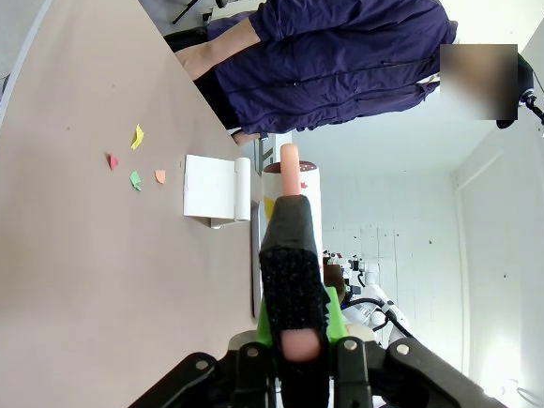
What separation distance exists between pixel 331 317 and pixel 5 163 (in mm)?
252

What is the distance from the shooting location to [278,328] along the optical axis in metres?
0.101

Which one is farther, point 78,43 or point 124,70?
point 124,70

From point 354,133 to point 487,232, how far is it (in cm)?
185.2

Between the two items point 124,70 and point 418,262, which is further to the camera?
point 418,262

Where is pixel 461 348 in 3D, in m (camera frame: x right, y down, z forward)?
(2.390, 1.796, 3.530)

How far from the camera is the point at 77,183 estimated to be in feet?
0.952

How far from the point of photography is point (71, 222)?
27.9 centimetres

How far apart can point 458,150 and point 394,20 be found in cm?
349.2

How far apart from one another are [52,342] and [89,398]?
0.253 ft

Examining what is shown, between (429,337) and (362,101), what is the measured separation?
3.844 m

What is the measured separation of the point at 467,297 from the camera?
3.525 meters

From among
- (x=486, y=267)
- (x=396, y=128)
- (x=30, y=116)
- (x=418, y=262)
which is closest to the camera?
(x=30, y=116)

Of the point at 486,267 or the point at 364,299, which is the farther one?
the point at 486,267

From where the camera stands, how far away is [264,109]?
2.846 ft

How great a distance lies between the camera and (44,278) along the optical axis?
23.7 cm

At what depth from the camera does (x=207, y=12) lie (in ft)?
9.901

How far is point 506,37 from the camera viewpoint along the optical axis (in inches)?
80.73

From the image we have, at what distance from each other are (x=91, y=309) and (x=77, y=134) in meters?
0.171

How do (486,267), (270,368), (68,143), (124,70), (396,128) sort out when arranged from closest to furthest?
1. (270,368)
2. (68,143)
3. (124,70)
4. (486,267)
5. (396,128)

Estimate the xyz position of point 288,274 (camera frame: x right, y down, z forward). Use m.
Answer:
(0.005, 0.021, 0.100)

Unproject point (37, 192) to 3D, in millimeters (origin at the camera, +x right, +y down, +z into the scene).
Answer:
(-196, -12, 237)

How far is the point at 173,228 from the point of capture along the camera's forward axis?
491mm
